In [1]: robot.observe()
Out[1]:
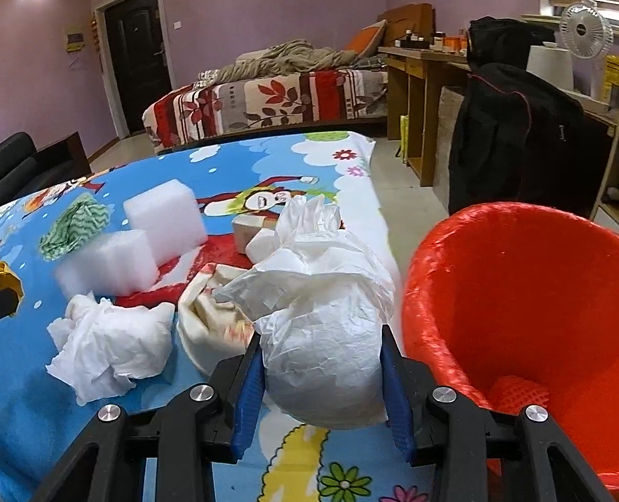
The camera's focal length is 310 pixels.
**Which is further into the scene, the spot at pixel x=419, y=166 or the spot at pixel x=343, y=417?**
the spot at pixel x=419, y=166

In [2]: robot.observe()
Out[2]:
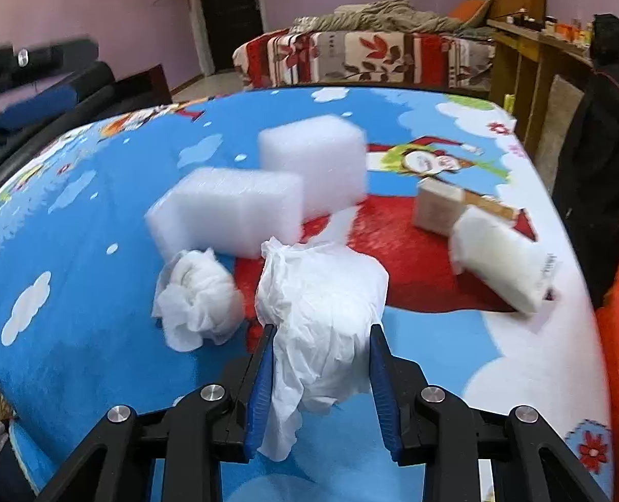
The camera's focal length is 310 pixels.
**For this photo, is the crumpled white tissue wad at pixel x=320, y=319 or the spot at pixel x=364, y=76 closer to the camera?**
the crumpled white tissue wad at pixel x=320, y=319

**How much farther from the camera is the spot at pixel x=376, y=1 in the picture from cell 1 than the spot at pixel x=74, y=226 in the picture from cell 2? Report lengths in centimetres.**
237.8 centimeters

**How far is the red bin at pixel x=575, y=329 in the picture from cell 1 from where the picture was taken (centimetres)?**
24.3 centimeters

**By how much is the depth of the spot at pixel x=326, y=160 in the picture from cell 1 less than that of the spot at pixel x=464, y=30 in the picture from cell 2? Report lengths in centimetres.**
149.2 centimeters

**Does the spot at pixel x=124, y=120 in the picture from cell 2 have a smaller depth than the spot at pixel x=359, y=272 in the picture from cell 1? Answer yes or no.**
no

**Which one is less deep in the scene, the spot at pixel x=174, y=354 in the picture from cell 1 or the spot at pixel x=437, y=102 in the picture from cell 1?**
the spot at pixel x=174, y=354 in the picture from cell 1

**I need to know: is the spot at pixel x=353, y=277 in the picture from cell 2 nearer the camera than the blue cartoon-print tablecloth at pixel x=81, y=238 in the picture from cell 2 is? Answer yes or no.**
yes

